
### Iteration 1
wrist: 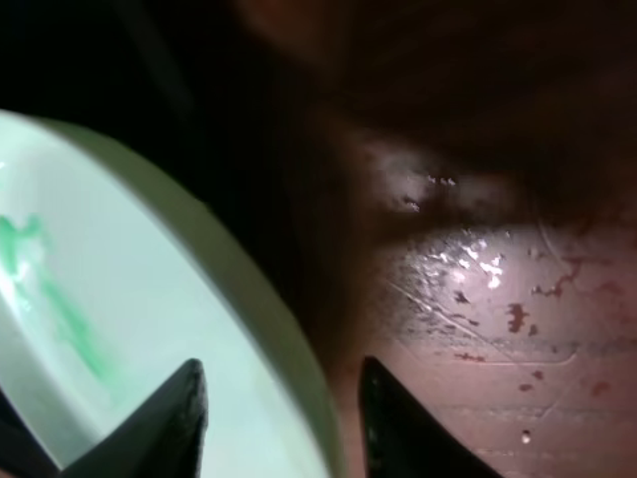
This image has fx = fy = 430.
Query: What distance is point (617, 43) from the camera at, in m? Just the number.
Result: 0.083
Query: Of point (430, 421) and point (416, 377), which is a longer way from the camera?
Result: point (416, 377)
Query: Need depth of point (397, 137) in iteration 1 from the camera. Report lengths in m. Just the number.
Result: 0.103

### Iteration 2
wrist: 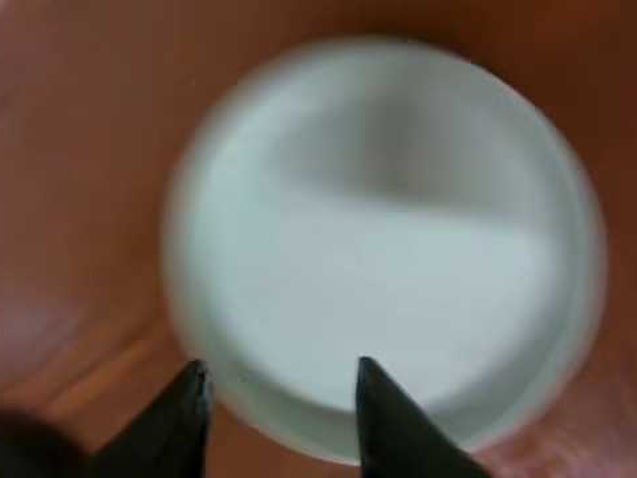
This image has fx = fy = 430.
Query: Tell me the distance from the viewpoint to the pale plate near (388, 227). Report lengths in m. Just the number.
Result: 0.218
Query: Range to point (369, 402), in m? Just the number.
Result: 0.080
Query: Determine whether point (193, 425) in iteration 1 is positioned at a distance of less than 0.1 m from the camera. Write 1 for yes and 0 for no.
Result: 1

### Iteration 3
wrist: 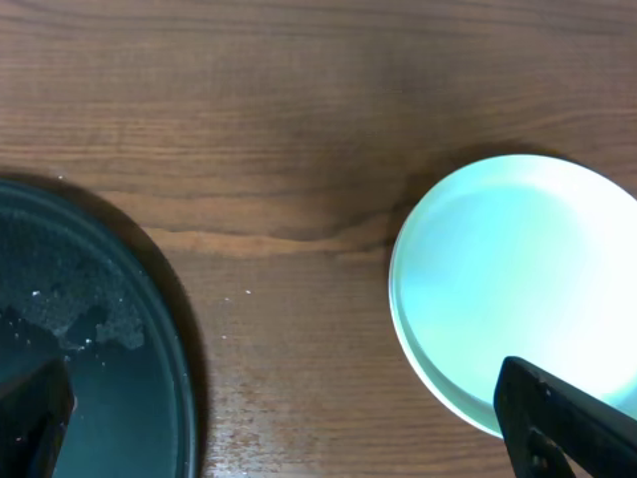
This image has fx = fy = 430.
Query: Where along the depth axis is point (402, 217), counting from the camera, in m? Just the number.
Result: 0.328
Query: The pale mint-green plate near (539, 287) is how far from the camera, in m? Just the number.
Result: 0.318
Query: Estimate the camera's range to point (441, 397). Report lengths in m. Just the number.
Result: 0.281
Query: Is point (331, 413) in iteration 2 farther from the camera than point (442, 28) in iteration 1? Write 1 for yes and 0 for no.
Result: 1
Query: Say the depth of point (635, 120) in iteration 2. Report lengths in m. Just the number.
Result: 0.190
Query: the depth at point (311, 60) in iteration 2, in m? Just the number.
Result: 0.239
